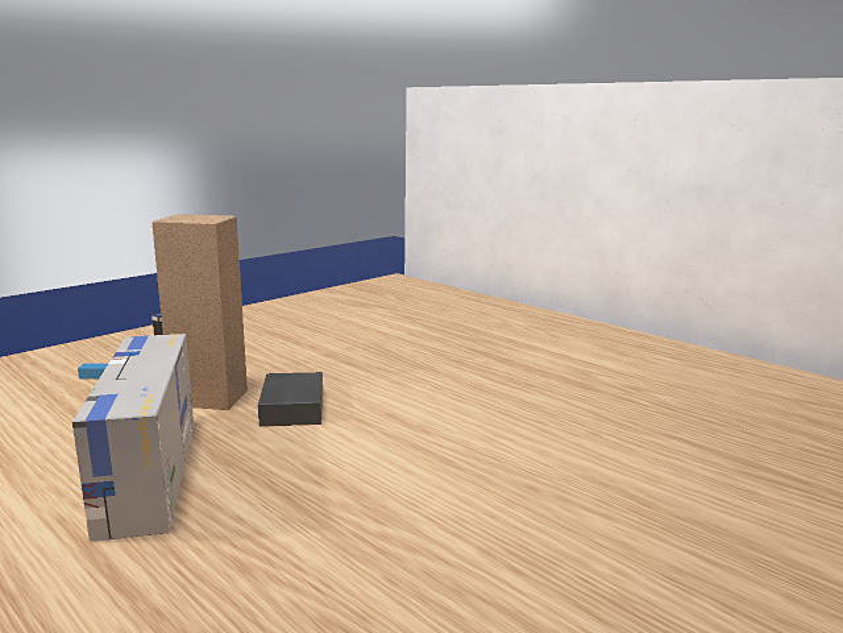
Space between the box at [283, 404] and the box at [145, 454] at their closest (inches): 2
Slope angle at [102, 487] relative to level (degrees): 90
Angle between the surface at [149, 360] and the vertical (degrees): 90
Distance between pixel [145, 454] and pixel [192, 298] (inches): 8
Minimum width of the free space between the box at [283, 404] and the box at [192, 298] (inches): 1
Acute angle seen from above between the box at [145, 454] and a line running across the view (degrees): 77
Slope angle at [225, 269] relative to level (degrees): 90
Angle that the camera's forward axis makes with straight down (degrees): 73
